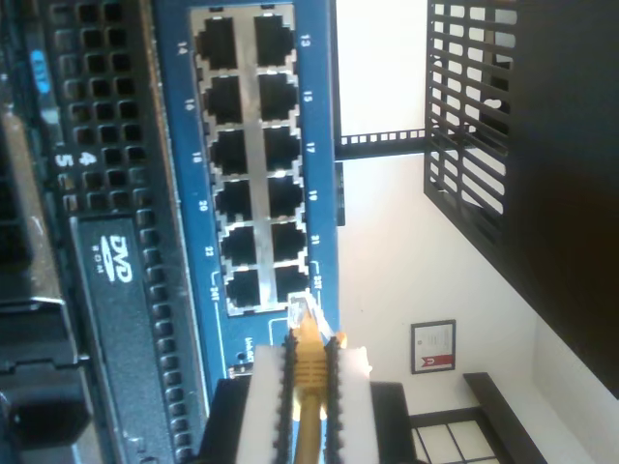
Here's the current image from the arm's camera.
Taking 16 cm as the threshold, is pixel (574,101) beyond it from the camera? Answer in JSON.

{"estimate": true}

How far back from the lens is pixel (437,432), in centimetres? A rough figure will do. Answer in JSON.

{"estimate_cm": 416}

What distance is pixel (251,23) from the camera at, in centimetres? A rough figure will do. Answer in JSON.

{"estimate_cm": 15}

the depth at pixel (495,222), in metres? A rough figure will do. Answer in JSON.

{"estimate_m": 0.45}

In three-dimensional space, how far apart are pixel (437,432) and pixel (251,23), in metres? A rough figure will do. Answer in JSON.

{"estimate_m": 4.36}

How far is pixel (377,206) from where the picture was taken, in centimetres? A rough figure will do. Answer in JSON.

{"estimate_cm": 324}

